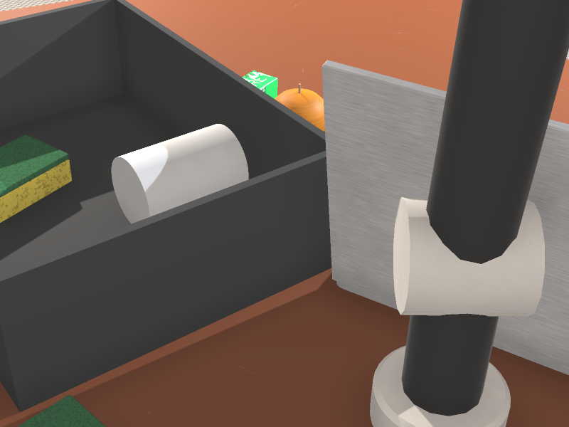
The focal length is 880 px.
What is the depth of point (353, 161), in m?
0.65
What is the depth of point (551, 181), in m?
0.57
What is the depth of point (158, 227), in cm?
63.4
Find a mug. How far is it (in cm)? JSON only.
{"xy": [178, 171], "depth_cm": 77.1}
